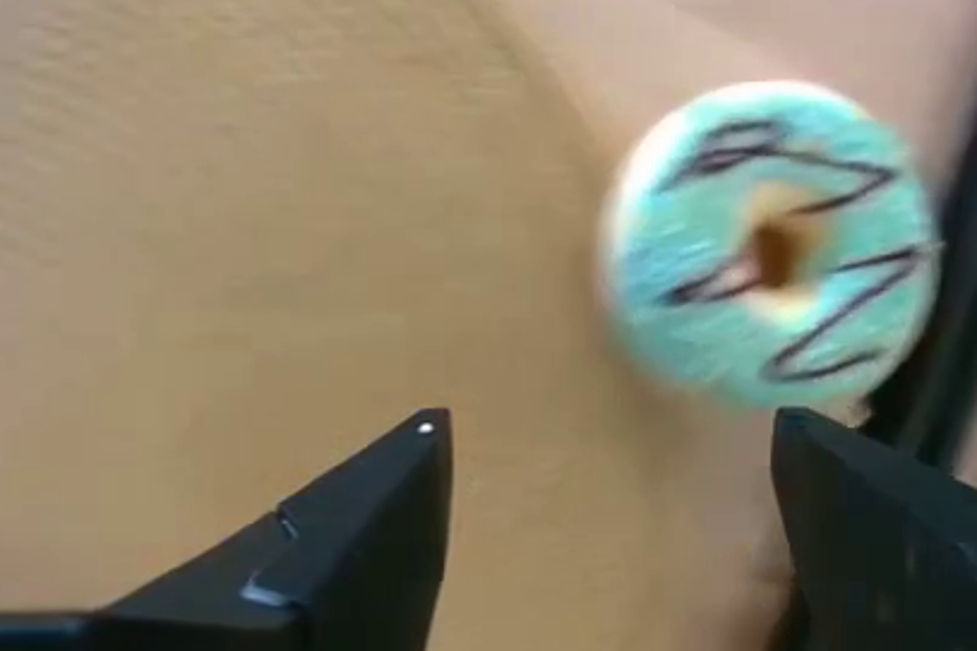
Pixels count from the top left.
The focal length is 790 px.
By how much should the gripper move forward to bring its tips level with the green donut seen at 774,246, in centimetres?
10.7
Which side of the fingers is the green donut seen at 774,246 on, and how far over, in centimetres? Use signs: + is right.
4.7
